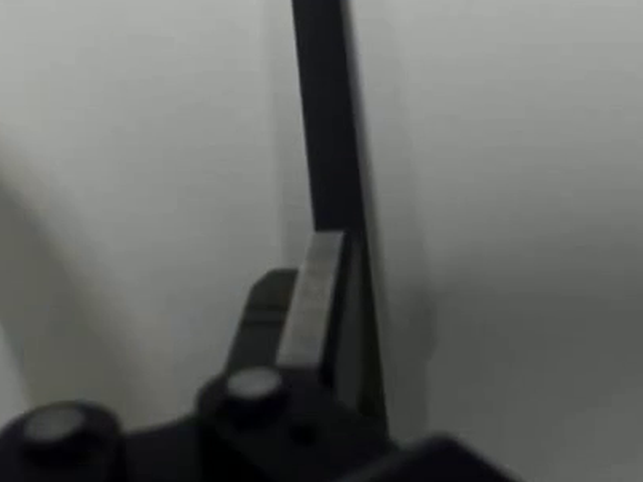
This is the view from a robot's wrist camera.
(1) Tell me the distance from the viewpoint to the slim black-handled spoon at (324, 69). In centimetres, please. Roughly is fine. Tell me briefly.
Solution: Maybe 21cm.
(2) What depth does the camera see the surface at (624, 363) at, in centimetres? Roughly is fine. Tell me briefly.
Solution: Roughly 24cm.
(3) How far is the surface at (206, 130) from where the picture was taken, in centimetres? Roughly is fine. Tell me briefly.
Solution: 22cm.
(4) Say the depth of the surface at (485, 264). In centimetres, please. Roughly is fine. Tell me briefly.
Solution: That's 23cm.
(5) Find the distance between the surface at (265, 61) and the camera. In centimetres, please. Roughly is fine. Tell me briefly.
Solution: 21cm or so.
(6) The surface at (208, 229) to the slim black-handled spoon at (324, 69), how far, in centimetres? Roughly is fine. Tell me briefly.
Solution: I get 4cm.
